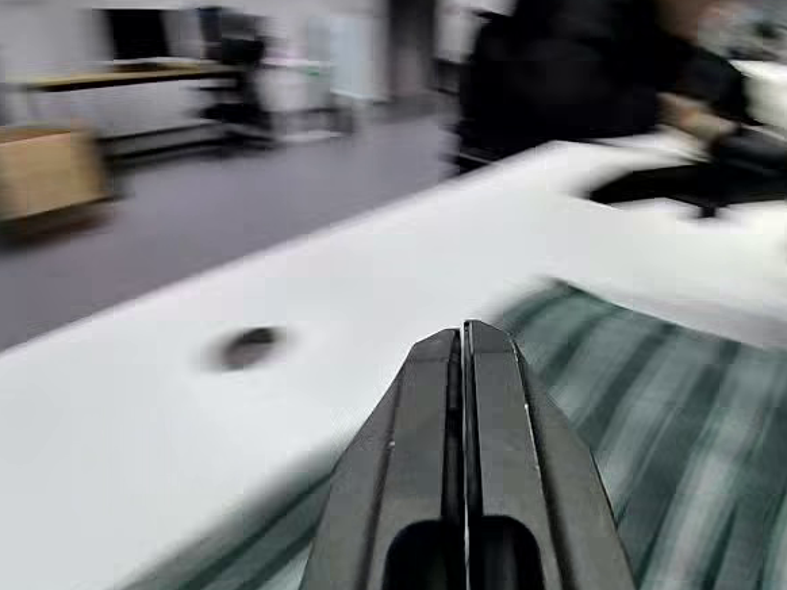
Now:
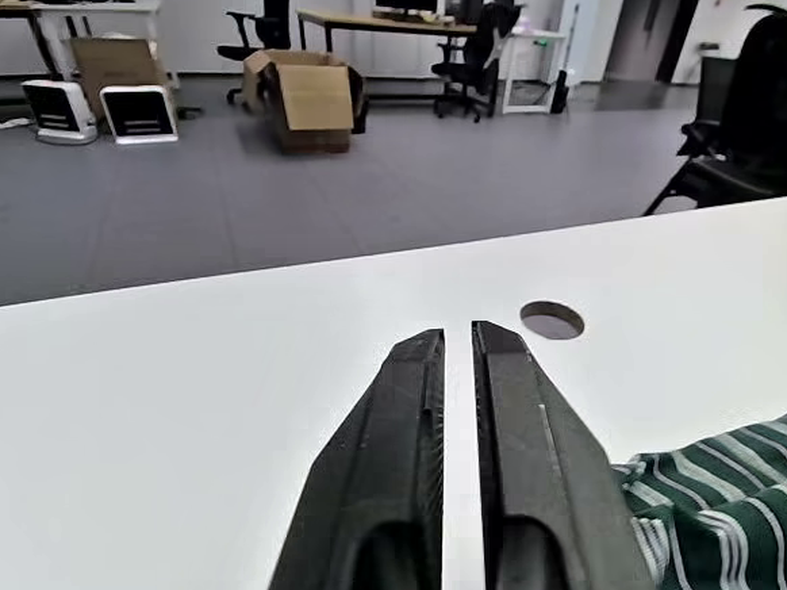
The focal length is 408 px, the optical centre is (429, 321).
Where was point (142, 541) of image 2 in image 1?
out of view
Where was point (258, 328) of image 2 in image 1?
out of view
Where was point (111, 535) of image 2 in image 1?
out of view
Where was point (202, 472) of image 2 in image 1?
out of view
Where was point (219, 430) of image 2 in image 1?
out of view
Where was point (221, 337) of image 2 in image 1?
out of view
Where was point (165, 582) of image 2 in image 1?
out of view
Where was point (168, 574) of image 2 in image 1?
out of view
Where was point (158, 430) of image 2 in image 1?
out of view
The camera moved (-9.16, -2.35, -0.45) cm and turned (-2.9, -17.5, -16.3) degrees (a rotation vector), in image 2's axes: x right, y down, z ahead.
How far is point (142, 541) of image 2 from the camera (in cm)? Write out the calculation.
Same point in image 1: out of view, so can't triangulate
Depth by eye: about 20.2 cm
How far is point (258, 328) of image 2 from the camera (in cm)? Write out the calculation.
Same point in image 1: out of view, so can't triangulate
Depth by eye: about 32.1 cm
